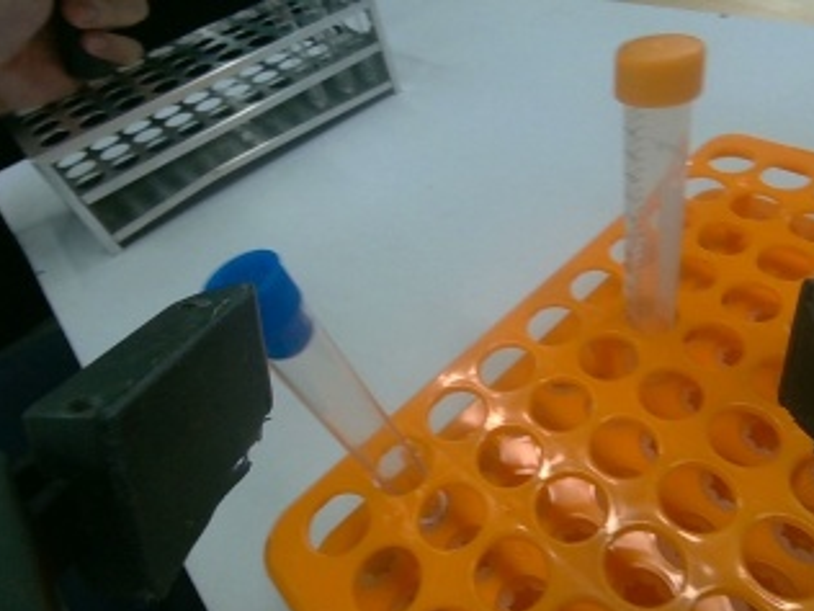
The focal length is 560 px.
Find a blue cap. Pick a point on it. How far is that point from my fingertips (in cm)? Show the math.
Where the fingertips would meet: at (527, 341), depth ≈ 11.2 cm
Blue cap: at (253, 269), depth ≈ 10.4 cm
Ahead = object depth - fingertip depth = 10.4 - 11.2 = -0.8 cm
Right of the fingertips ≈ -5.1 cm
Down from the fingertips ≈ -1.4 cm
Straight-line distance = √(ahead² + right² + down²) = √((-0.8)² + (-5.1)² + (-1.4)²) = 5.3 cm
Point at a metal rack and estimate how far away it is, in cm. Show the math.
Location: (266, 76)
Edge pixels: (57, 189), (379, 33)
Span in pixels = √((379 - 57)² + (189 - 33)²) = 358 px
Physical span ≈ 23.9 cm
Distance from the camera = focal length × physical span / span in pixels = 560 × 23.9 / 358 = 37.4 cm
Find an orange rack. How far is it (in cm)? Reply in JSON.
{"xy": [629, 496], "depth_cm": 14.3}
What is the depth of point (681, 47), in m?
0.129
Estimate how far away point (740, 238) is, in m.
0.202
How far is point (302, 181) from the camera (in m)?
0.383
